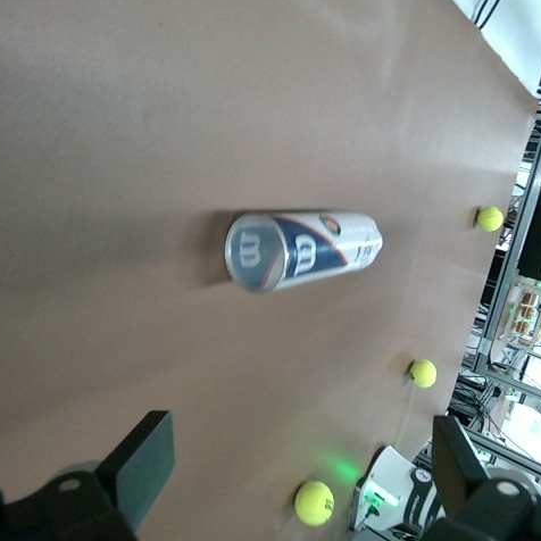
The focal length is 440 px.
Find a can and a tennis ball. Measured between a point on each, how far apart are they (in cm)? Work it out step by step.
Can: pixel (275, 250), depth ≈ 43.4 cm
Tennis ball: pixel (313, 500), depth ≈ 74.8 cm
Offset in the image plane ≈ 41.1 cm
Depth offset = 74.8 − 43.4 = 31.4 cm
Straight-line distance = √(offset in the image plane² + depth offset²) = √(41.1² + 31.4²) = 51.7 cm
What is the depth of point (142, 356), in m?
0.387
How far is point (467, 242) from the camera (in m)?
1.204
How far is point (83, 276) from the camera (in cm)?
32.0
